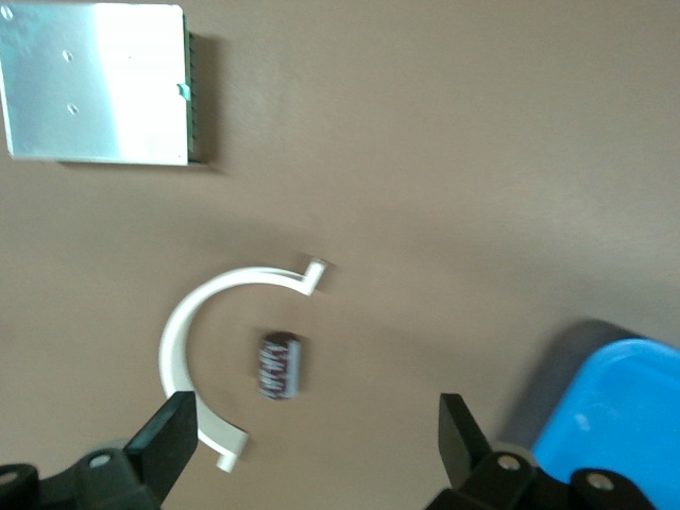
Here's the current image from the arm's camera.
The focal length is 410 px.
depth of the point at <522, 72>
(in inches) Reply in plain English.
About 11.3 inches from the camera.
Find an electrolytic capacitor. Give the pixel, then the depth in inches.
<279, 364>, 12.5 inches
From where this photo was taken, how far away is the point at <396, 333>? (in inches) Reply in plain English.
Roughly 13.2 inches.
